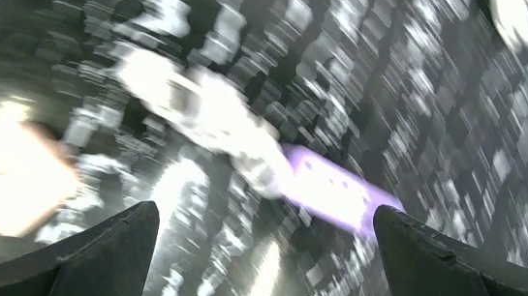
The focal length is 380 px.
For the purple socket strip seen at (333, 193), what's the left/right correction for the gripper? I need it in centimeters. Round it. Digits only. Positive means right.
6
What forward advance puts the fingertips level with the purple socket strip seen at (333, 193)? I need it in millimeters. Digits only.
135
